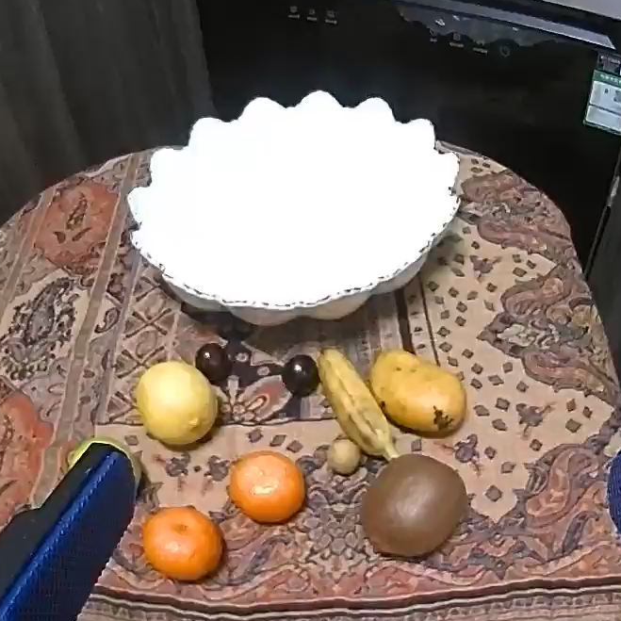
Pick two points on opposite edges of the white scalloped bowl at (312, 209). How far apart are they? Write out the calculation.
True size ≈ 27.7 cm
Edge pixels: (135, 222), (457, 195)
Size in pixels = √((457 - 135)² + (222 - 195)²) = 323 px
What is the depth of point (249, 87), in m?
0.81
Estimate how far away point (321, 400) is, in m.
0.42
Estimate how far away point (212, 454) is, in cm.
38.4
